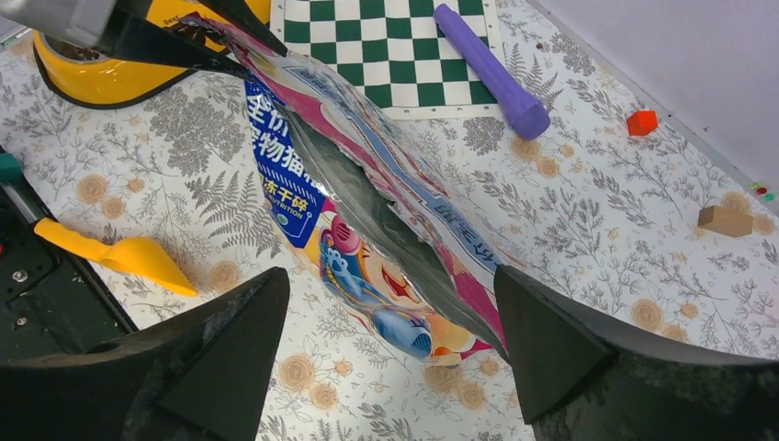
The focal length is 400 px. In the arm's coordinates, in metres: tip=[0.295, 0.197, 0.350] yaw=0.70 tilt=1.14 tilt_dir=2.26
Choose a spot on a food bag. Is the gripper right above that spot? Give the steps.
Food bag: at (401, 256)
Spot straight below the gripper: (389, 304)
Gap right in the image ≈ 0.007 m
Gap up in the image ≈ 0.018 m
Image right, in the arm's axes = (cos(yaw), sin(yaw)) = (cos(0.70), sin(0.70)) = (0.765, 0.644)
Image up, in the arm's axes = (-sin(yaw), cos(yaw)) = (-0.644, 0.765)
Move = gap right * image right + gap up * image up = 0.007 * (0.765, 0.644) + 0.018 * (-0.644, 0.765) = (-0.006, 0.018) m
Target = tip + move = (0.295, 0.197) + (-0.006, 0.018) = (0.289, 0.215) m
Length of the move = sqrt((-0.006)^2 + 0.018^2) = 0.019 m
Lined up (within 0.02 m)? 0.019 < 0.02, so yes
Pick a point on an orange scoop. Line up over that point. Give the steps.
Orange scoop: at (136, 256)
Spot straight below the gripper: (389, 304)
Gap right in the image ≈ -0.283 m
Gap up in the image ≈ 0.062 m
Image right, in the arm's axes = (cos(yaw), sin(yaw)) = (cos(0.70), sin(0.70)) = (0.765, 0.644)
Image up, in the arm's axes = (-sin(yaw), cos(yaw)) = (-0.644, 0.765)
Move = gap right * image right + gap up * image up = -0.283 * (0.765, 0.644) + 0.062 * (-0.644, 0.765) = (-0.256, -0.135) m
Target = tip + move = (0.295, 0.197) + (-0.256, -0.135) = (0.039, 0.062) m
Length of the move = sqrt((-0.256)^2 + (-0.135)^2) = 0.289 m
Lined up already (within 0.02 m)? 0.289 >= 0.02, so no
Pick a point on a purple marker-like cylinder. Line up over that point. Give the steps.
Purple marker-like cylinder: at (525, 112)
Spot straight below the gripper: (389, 304)
Gap right in the image ≈ 0.176 m
Gap up in the image ≈ 0.248 m
Image right, in the arm's axes = (cos(yaw), sin(yaw)) = (cos(0.70), sin(0.70)) = (0.765, 0.644)
Image up, in the arm's axes = (-sin(yaw), cos(yaw)) = (-0.644, 0.765)
Move = gap right * image right + gap up * image up = 0.176 * (0.765, 0.644) + 0.248 * (-0.644, 0.765) = (-0.025, 0.303) m
Target = tip + move = (0.295, 0.197) + (-0.025, 0.303) = (0.270, 0.500) m
Length of the move = sqrt((-0.025)^2 + 0.303^2) = 0.304 m
Lined up already (within 0.02 m)? 0.304 >= 0.02, so no
